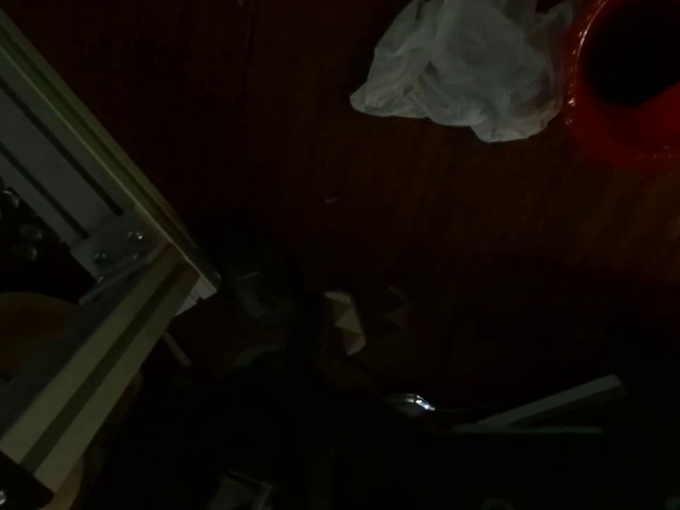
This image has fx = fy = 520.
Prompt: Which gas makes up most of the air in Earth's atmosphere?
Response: Nitrogen makes up most of the air in Earth's atmosphere.

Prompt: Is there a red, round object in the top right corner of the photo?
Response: Yes, a red, round object is partly in view in the top right corner.

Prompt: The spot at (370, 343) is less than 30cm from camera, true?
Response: No

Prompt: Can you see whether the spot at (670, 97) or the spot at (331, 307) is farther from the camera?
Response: spot at (331, 307)

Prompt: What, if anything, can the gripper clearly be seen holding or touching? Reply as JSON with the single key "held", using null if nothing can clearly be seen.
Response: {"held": null}

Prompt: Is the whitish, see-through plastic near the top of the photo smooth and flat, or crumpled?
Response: Crumpled

